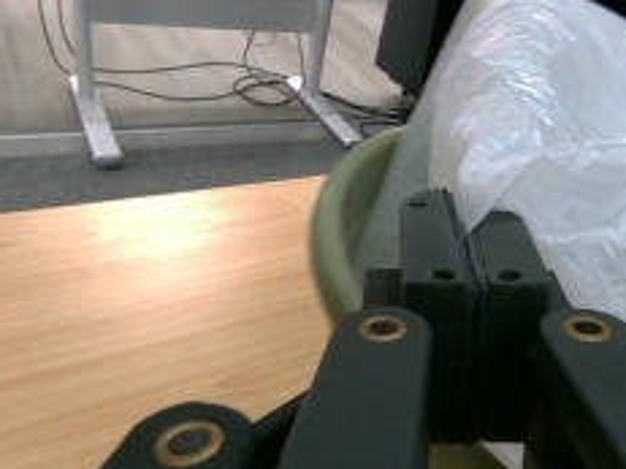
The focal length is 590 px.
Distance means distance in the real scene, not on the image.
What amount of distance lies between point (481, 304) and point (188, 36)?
2.622m

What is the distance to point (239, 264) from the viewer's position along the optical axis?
474 millimetres

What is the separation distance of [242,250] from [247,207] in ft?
0.205

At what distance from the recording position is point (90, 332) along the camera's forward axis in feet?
1.314

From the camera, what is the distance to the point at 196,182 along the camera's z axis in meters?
1.708

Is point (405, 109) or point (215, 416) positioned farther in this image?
point (405, 109)

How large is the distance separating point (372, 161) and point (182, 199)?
0.329m

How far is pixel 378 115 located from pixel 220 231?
184.8 cm

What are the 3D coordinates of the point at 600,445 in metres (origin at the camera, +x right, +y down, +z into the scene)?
(0.029, 0.022, 0.055)

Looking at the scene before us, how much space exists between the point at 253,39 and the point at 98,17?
91.1 cm

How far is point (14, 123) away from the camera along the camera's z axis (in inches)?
69.73

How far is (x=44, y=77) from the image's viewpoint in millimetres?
2016

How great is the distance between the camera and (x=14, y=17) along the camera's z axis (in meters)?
2.337

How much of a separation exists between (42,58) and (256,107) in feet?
2.264

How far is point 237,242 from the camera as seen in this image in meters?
0.497

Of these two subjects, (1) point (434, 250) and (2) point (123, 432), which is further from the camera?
(2) point (123, 432)

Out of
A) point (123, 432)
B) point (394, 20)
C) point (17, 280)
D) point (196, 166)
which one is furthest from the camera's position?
point (394, 20)

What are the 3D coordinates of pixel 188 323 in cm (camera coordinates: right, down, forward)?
(-8.2, 6.1, 41.6)

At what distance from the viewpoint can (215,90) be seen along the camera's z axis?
7.162ft

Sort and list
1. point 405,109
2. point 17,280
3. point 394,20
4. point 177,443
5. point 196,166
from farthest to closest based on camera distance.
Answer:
1. point 405,109
2. point 394,20
3. point 196,166
4. point 17,280
5. point 177,443

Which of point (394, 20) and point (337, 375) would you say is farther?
point (394, 20)

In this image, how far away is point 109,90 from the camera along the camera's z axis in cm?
204.1

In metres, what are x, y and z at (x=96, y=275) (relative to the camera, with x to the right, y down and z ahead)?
(-0.149, 0.029, 0.444)
